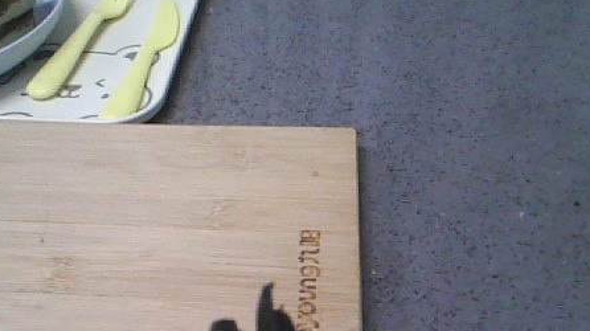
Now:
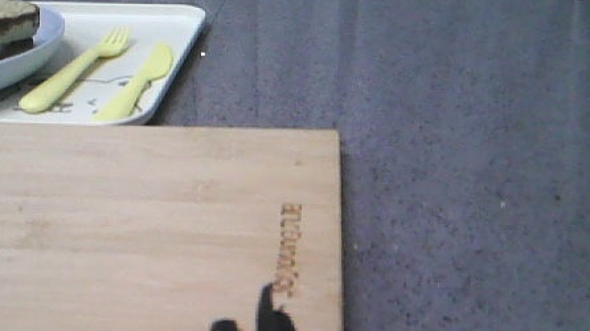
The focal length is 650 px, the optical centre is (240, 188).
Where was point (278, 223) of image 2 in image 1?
[297, 256]
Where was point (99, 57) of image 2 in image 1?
[104, 20]
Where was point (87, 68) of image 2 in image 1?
[93, 35]
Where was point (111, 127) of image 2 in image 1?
[122, 127]
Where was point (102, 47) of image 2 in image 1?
[105, 6]
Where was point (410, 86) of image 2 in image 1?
[430, 52]
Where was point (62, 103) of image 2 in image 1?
[70, 85]
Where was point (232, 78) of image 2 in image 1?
[242, 45]
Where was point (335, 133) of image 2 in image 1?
[352, 131]
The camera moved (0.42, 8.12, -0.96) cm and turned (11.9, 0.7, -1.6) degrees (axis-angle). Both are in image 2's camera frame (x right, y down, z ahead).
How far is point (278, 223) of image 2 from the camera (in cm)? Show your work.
Match in image 1: (297, 256)
Lens distortion: small
Corrected for the turn = (297, 256) rotated by (-11.9, -0.7, 1.6) degrees = (287, 399)
Shift in y = 399 − 223 = 176 px
Pixels from centre = 399 − 188 = 211 px
Depth = (focal length × move down − pixels from centre × move ahead) / shift = (650 × 8.12 − 211 × (-0.96)) / 176 = (5278 − (-202.56)) / 176 = 5480.56 / 176 = 31.1 cm
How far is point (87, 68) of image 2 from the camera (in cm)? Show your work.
Match in image 1: (93, 35)
Lens distortion: small
Corrected for the turn = (93, 35) rotated by (-11.9, -0.7, 1.6) degrees = (91, 168)
Shift in y = 168 − 68 = 100 px
Pixels from centre = 168 − 188 = -20 px
Depth = (focal length × move down − pixels from centre × move ahead) / shift = (650 × 8.12 − (-20) × (-0.96)) / 100 = (5278 − 19.2) / 100 = 5258.8 / 100 = 52.6 cm
